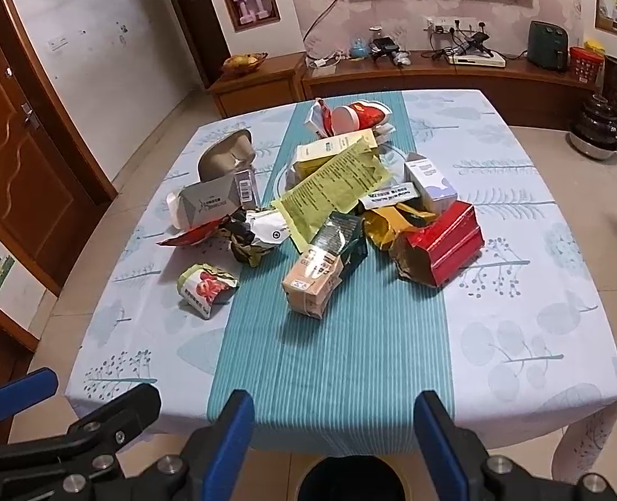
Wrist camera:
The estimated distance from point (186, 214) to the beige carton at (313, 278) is 25.7 centimeters.
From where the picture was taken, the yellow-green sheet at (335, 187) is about 40.9 centimeters away.
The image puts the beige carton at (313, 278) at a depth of 31.0 centimeters.
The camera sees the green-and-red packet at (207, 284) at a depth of 36.9 centimeters.
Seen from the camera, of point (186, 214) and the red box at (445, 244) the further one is point (186, 214).
